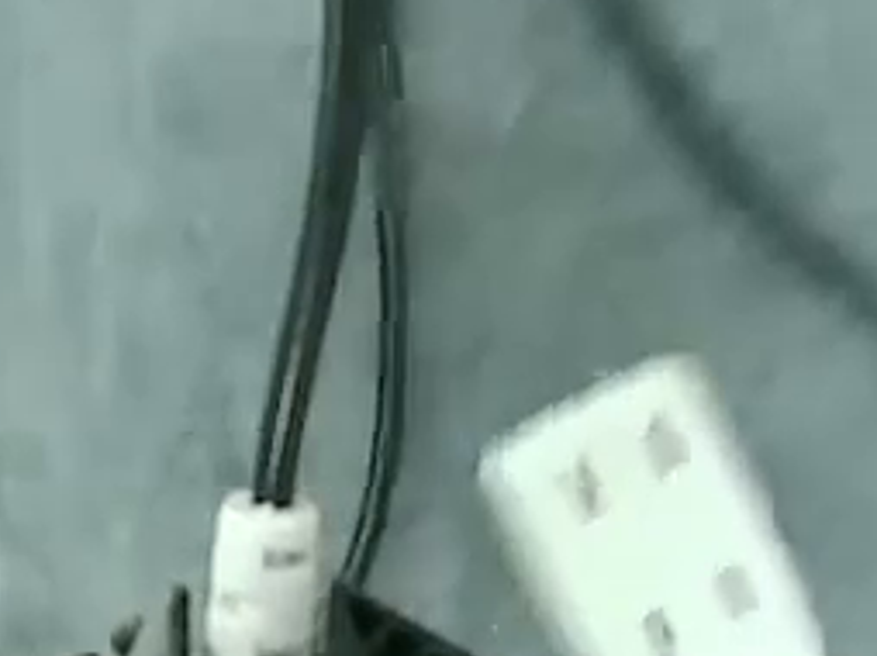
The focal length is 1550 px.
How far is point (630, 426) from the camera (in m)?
0.207
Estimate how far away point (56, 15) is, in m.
0.223
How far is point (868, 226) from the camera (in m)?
0.236
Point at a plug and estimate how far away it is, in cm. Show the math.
Position in the image: (630, 498)
Endpoints: (558, 645), (776, 531)
Size in pixels = sqrt((776 - 558)^2 + (645 - 531)^2) = 246 px
Actual size: about 3.3 cm
Distance = focal length * actual size / size in pixels = 1550 * 3.3 / 246 = 20.8 cm
